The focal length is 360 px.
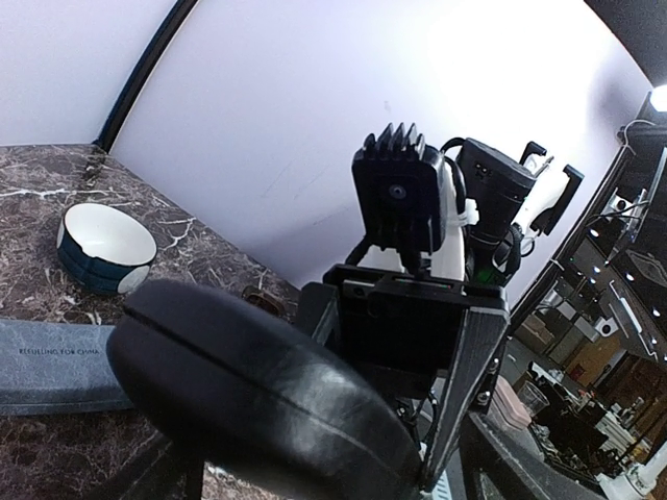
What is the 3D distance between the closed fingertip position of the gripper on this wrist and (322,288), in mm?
97

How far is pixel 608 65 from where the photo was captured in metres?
0.566

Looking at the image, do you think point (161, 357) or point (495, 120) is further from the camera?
point (495, 120)

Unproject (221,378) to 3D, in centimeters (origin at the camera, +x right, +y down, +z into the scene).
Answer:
(-1.7, 2.1, 5.4)

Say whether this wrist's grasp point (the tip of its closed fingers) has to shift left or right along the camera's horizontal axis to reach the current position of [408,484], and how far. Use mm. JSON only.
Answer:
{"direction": "right", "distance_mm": 22}

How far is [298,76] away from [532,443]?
97.2cm

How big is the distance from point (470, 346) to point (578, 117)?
769 mm

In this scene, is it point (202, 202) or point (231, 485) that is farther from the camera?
point (202, 202)

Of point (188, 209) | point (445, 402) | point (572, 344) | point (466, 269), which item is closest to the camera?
point (445, 402)

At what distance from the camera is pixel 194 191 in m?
0.733

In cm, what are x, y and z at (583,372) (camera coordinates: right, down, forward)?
(379.3, 177.4, 409.7)

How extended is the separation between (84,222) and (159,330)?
35.1 centimetres

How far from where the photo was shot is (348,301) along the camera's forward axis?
0.193 m

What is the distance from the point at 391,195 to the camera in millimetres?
143

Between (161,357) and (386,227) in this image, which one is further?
(386,227)

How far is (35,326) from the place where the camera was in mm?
207

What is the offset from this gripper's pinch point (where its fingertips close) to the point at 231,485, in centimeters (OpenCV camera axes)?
(-7.8, 13.8, 15.1)

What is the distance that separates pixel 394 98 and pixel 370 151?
1.956 ft

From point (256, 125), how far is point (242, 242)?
245 millimetres

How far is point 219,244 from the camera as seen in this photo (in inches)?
24.97

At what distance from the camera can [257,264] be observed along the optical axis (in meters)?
0.670

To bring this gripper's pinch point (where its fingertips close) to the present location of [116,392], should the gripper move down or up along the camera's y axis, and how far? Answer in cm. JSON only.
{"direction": "down", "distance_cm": 5.2}

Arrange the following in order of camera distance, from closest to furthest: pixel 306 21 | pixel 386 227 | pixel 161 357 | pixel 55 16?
pixel 161 357
pixel 386 227
pixel 55 16
pixel 306 21

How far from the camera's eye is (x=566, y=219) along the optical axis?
0.680 metres

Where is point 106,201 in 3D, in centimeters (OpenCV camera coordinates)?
(-34.7, -7.9, 49.5)

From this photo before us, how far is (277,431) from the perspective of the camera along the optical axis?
0.166ft

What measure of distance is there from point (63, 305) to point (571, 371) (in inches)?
229.78
